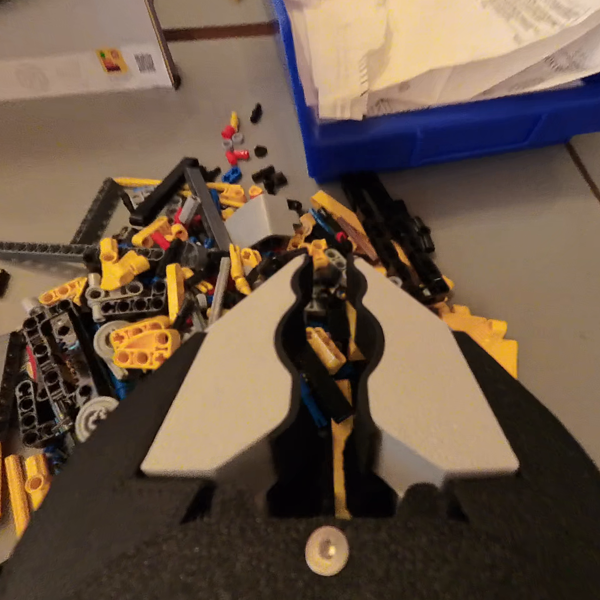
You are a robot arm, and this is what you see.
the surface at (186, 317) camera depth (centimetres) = 16.3
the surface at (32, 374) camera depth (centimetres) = 19.2
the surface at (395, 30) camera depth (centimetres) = 22.3
